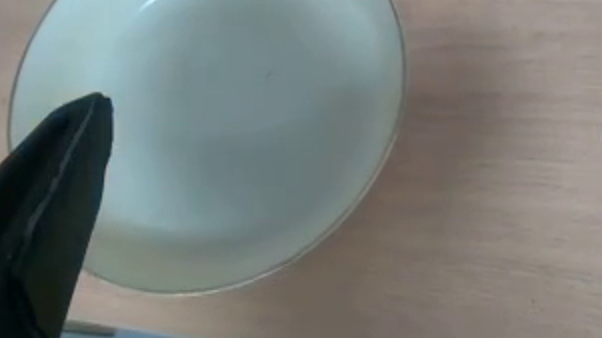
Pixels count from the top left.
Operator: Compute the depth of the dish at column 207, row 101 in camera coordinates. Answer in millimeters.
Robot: approx. 233 mm
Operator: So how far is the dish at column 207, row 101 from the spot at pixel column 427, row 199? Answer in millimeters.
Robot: approx. 85 mm
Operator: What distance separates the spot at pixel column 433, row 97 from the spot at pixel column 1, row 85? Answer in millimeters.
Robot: approx. 165 mm
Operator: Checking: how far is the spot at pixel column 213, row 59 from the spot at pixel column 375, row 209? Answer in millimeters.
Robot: approx. 82 mm
